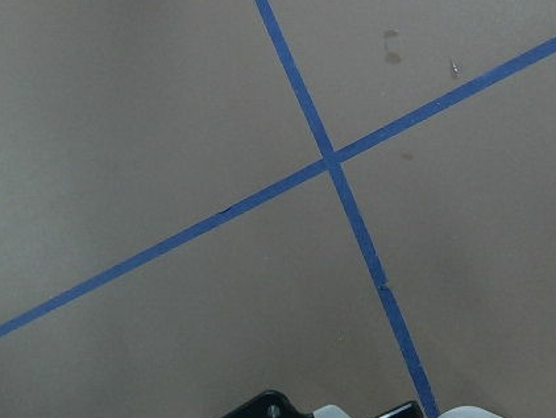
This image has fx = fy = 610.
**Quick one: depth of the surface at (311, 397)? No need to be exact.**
Approx. 17 in.

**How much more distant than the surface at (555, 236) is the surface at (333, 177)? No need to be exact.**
Approx. 3 in.

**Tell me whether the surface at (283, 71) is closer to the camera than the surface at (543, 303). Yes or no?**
No.

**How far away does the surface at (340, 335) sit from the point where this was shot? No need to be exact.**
Approx. 17 in.

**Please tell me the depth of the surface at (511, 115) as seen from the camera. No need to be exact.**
Approx. 16 in.

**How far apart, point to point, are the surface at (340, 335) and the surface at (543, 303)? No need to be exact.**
Approx. 5 in.

